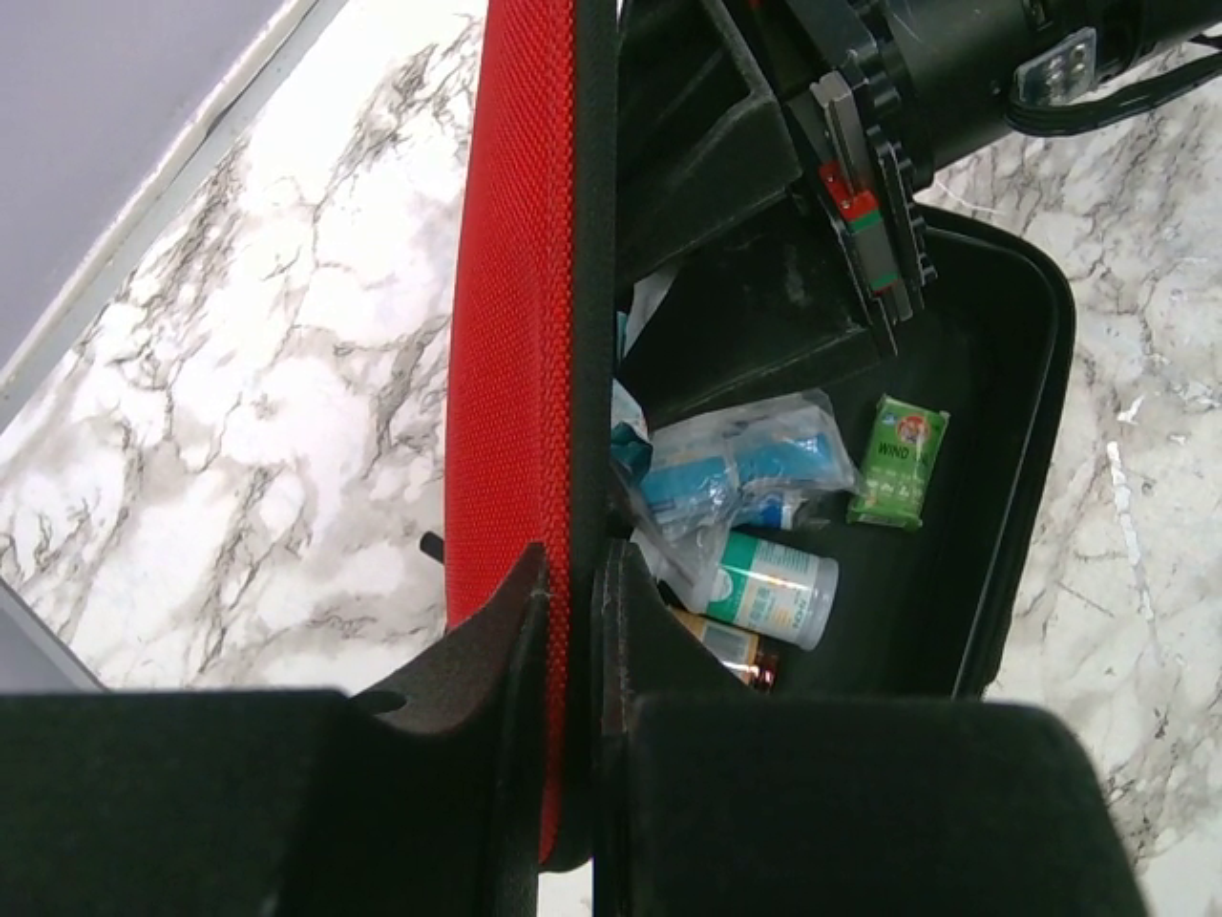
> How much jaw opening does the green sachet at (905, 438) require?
The physical width of the green sachet at (905, 438) comes out to 3.2cm.
